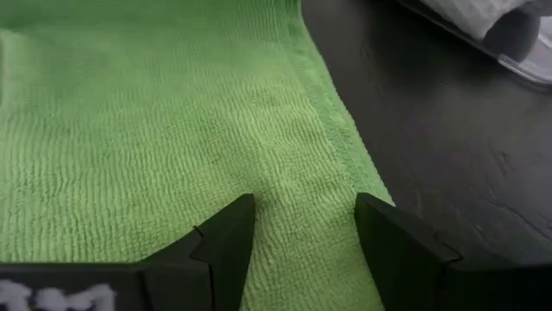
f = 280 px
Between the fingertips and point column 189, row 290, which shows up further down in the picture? point column 189, row 290
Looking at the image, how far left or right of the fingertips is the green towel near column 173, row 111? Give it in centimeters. left 5.8 cm
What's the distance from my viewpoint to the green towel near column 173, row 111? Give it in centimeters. 12.7 cm
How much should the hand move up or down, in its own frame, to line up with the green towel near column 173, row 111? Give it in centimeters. up 3.0 cm
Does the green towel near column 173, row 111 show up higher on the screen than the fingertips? yes
